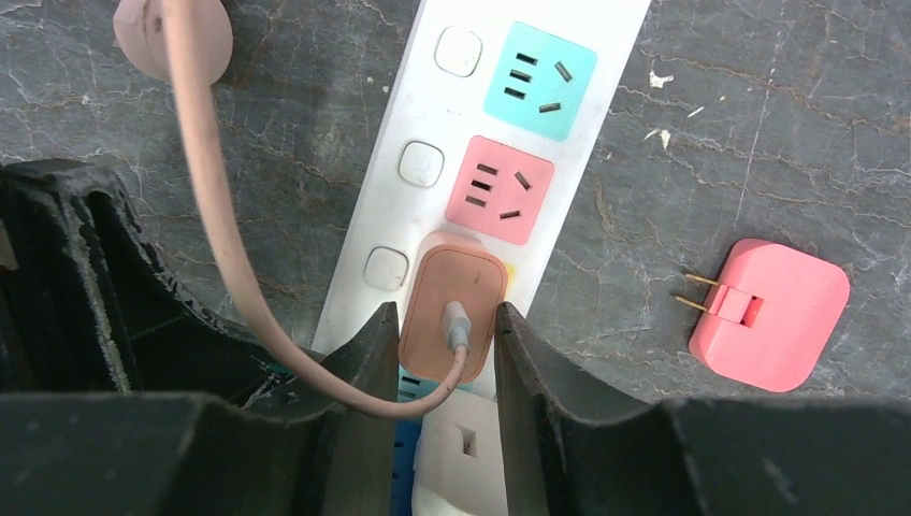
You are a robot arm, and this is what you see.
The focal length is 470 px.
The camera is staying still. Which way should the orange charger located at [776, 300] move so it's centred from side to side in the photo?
left
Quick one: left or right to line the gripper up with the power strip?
right
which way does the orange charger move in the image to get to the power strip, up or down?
up
